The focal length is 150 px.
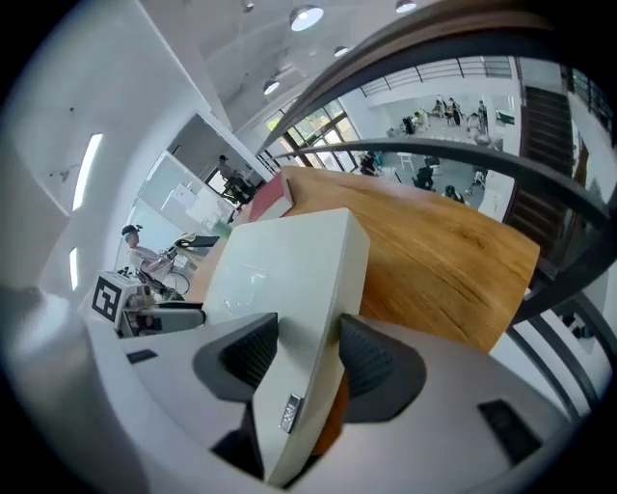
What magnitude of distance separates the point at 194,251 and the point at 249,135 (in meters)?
4.98

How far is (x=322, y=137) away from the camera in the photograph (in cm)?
565.8

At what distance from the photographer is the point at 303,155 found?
0.94 m

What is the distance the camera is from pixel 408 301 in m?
0.15

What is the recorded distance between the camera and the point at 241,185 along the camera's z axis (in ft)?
10.31

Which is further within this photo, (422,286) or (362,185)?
(362,185)

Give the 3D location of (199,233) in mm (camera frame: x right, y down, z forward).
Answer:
(-2423, -255, 2779)

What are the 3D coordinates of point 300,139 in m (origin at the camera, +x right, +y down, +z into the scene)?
(-0.342, -4.498, 5.426)

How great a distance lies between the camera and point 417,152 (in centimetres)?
27.1

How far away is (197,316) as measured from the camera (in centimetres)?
17.5

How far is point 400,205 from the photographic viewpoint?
21.7 cm

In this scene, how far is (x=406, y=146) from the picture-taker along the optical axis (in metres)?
0.29

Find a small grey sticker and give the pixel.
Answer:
[289, 414]

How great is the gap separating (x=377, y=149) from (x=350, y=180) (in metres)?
0.18

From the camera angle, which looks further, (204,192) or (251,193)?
(251,193)

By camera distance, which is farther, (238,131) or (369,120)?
(369,120)

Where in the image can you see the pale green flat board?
(289, 260)

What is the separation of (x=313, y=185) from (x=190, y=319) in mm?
448

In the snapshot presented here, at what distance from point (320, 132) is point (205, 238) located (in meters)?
6.55
